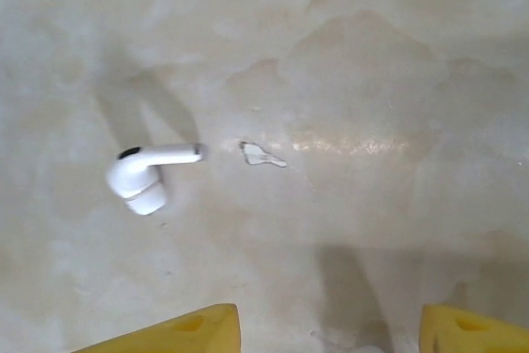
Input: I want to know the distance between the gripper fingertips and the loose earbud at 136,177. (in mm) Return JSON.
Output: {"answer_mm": 82}
